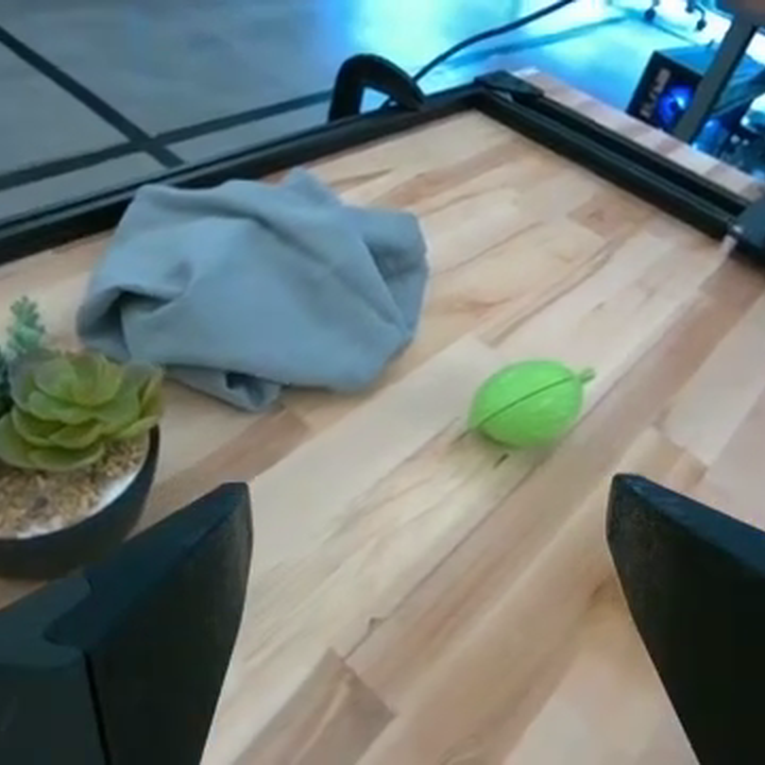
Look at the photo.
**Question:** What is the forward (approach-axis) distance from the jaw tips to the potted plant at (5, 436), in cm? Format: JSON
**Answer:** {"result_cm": 14.5}

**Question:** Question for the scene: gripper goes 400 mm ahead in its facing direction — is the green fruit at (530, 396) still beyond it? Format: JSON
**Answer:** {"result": false}

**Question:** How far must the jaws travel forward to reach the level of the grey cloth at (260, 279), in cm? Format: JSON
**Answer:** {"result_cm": 29.3}

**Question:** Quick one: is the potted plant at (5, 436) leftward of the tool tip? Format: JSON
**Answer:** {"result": true}

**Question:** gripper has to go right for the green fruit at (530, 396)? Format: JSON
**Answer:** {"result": true}

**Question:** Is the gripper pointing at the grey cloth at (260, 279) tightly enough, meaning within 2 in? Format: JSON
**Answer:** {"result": false}

